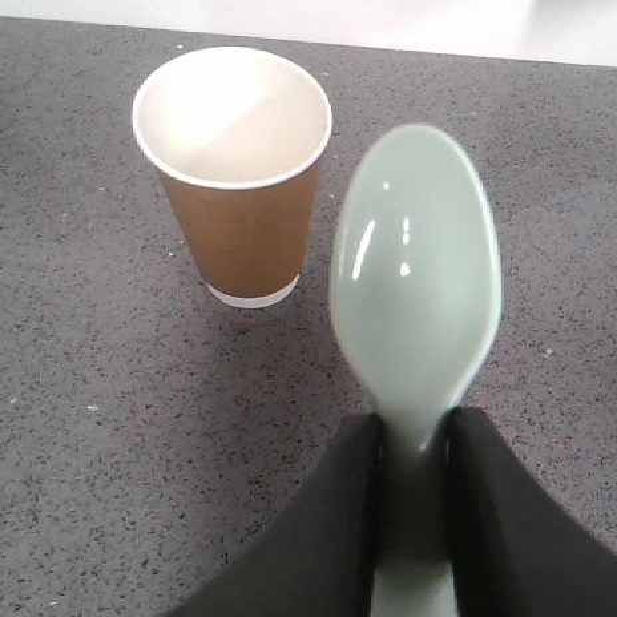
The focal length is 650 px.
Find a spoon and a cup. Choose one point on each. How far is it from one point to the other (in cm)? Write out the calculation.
Spoon: at (414, 265), depth ≈ 12.4 cm
Cup: at (237, 186), depth ≈ 28.2 cm
Difference across the image ≈ 8.4 cm
Depth difference = 28.2 − 12.4 = 15.8 cm
Distance = √(difference across the image² + depth difference²) = √(8.4² + 15.8²) = 17.9 cm
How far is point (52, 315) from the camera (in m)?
0.38
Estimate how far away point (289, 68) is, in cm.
32.7
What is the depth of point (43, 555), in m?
0.32
